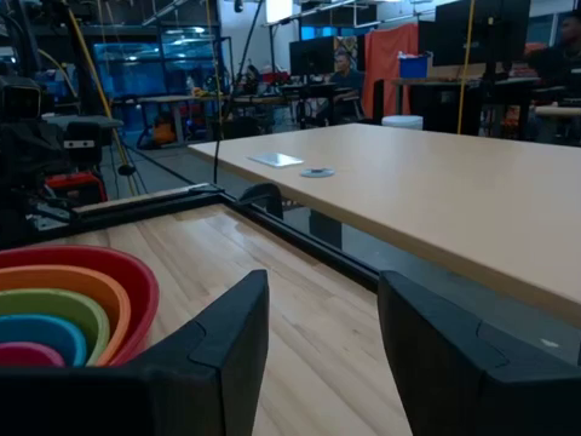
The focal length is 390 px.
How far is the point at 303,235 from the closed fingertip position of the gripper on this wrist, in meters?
0.497

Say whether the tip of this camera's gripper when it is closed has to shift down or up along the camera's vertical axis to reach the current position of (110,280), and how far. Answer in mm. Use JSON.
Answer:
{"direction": "down", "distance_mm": 30}

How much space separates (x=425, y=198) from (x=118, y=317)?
541 mm

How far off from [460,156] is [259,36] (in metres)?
4.790

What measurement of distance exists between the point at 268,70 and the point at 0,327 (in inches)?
205.82

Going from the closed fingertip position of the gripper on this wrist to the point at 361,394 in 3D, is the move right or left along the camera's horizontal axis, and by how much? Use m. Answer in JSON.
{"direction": "right", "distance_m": 0.048}

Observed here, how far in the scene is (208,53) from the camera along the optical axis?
208.07 inches

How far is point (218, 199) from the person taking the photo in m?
0.832

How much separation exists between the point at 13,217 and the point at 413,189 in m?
0.685

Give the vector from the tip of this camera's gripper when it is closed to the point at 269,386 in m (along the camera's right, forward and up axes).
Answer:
(-0.026, 0.215, -0.121)

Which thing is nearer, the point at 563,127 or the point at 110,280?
the point at 110,280

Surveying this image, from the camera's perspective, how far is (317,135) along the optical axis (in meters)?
1.416

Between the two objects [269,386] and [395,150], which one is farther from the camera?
[395,150]

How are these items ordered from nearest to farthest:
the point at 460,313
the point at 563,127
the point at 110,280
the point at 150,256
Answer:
the point at 460,313 → the point at 110,280 → the point at 150,256 → the point at 563,127

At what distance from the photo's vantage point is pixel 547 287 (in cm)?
38.3

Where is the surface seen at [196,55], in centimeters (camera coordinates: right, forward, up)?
(-126.2, 524.8, 218.8)

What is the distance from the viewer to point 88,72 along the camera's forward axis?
1.271 meters

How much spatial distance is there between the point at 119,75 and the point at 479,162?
17.082ft

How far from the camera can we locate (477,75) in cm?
253.5

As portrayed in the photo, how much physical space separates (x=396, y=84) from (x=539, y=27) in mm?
2112

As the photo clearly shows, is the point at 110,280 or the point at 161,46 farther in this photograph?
the point at 161,46

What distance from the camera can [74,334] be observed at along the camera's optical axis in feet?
0.898

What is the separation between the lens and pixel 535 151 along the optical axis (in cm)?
95.8

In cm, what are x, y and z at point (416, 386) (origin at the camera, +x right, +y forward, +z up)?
(2.6, 8.2, -3.5)

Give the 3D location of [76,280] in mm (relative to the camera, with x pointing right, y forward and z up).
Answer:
(-175, 317, -51)

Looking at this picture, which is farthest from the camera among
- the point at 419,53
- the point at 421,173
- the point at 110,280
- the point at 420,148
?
the point at 419,53

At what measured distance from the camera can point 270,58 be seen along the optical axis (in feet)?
16.655
